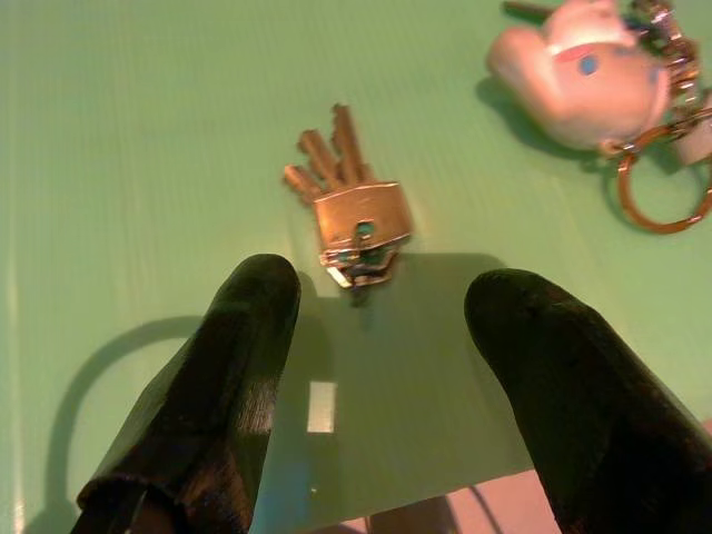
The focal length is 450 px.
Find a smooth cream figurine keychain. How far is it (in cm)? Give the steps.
Location: (599, 89)
Edges: (568, 145), (681, 34)
Size in the image = sqrt((681 - 568)^2 + (145 - 34)^2) = 158 px
Actual size ≈ 4.3 cm
Distance from the camera = focal length * actual size / size in the image = 450 * 4.3 / 158 = 12.2 cm
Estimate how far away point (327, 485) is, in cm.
11.8
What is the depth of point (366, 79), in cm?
15.4
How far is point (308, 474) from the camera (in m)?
0.119
